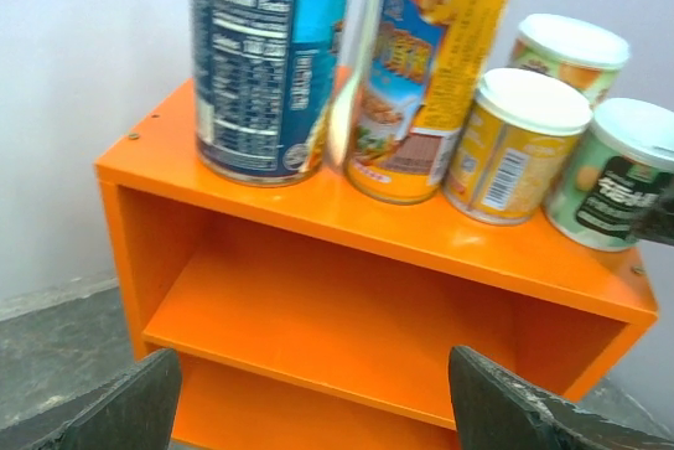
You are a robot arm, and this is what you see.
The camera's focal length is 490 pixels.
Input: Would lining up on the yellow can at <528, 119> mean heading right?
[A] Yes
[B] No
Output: A
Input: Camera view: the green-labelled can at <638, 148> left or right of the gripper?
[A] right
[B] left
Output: A
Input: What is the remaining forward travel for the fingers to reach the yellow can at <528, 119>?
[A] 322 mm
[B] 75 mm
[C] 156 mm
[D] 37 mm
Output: C
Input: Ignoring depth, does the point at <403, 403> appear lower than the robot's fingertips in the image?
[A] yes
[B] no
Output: A
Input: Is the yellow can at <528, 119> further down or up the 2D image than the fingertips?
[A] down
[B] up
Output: B
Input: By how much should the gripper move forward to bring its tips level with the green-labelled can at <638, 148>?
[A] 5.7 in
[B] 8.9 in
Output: A
